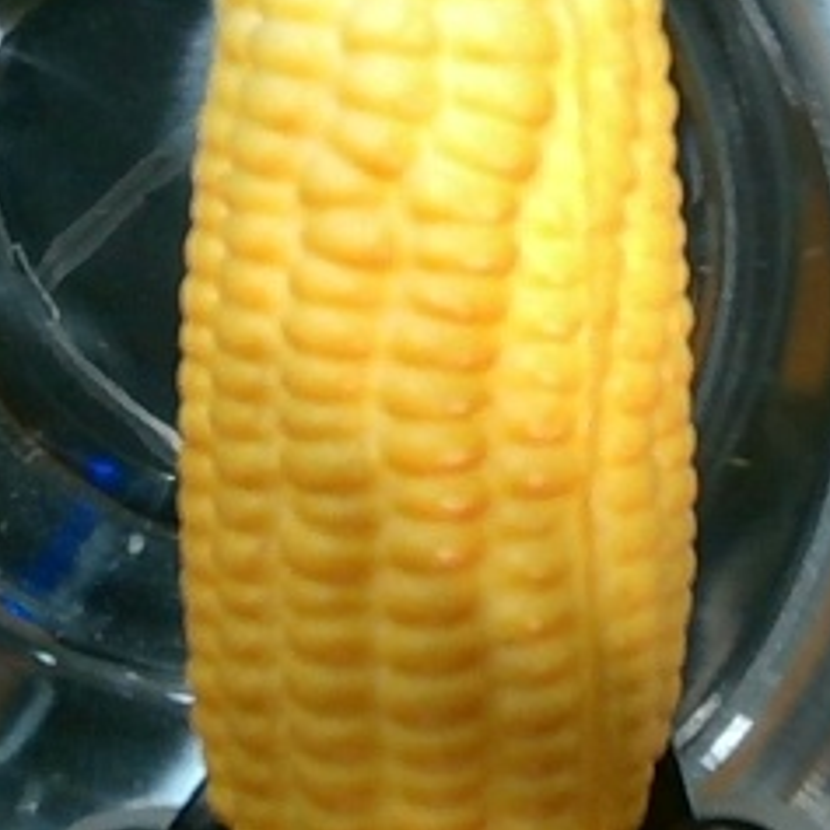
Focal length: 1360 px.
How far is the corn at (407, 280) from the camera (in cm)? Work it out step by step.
True span ≈ 4.5 cm
Opposite edges: (187, 280), (684, 280)
Span in pixels = 684 - 187 = 497 px
Depth = focal length × true span / span in pixels = 1360 × 4.5 / 497 = 12.3 cm
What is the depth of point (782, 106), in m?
0.181
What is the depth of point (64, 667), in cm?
26.0
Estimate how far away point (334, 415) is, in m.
0.113
